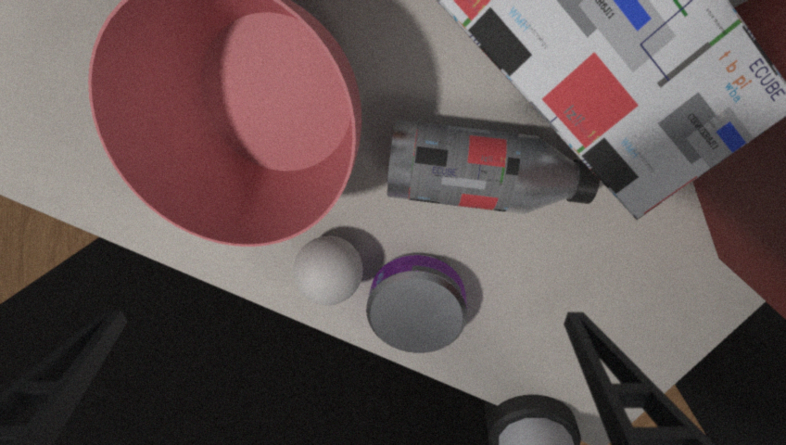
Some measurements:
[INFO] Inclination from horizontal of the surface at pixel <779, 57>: 90°
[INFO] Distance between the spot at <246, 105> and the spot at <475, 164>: 178 millimetres
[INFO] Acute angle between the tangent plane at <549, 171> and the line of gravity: 52°
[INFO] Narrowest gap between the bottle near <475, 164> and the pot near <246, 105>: 21 millimetres
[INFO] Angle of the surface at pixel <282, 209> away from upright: 10°
